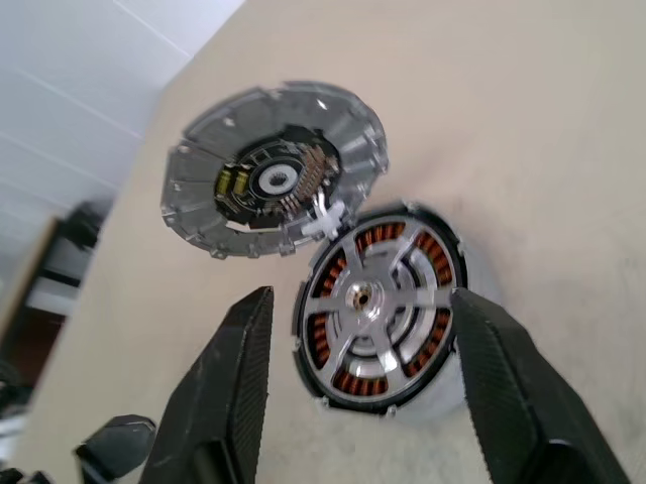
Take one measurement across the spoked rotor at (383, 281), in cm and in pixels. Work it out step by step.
Actual size ~ 8.3 cm
Endpoints: (354, 410), (402, 203)
Size in pixels = sqrt((402 - 354)**2 + (410 - 203)**2) = 212 px
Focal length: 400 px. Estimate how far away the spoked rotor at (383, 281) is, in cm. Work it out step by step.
Depth = focal length * actual size / size in pixels = 400 * 8.3 / 212 = 15.7 cm
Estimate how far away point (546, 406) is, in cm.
6.6
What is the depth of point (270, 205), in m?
0.169
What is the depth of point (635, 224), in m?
0.125
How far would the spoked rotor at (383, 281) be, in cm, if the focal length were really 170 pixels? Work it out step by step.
Depth = focal length * actual size / size in pixels = 170 * 8.3 / 212 = 6.7 cm
